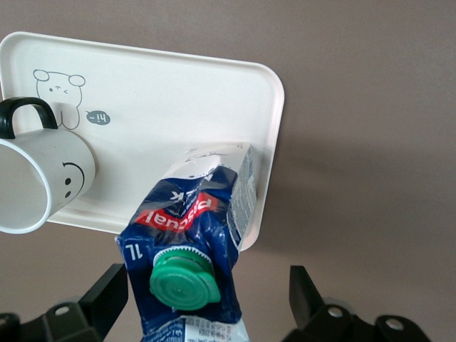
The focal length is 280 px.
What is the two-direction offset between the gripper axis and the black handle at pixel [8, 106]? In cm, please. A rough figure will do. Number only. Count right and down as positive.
-19, -11

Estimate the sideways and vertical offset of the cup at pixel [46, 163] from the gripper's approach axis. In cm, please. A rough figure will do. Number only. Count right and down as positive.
-16, -6

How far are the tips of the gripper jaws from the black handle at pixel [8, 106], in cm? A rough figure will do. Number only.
24

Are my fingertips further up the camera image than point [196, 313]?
yes

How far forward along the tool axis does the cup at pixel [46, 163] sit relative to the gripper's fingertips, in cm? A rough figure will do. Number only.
10

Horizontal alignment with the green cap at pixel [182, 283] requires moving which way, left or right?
left

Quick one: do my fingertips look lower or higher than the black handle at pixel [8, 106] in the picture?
lower

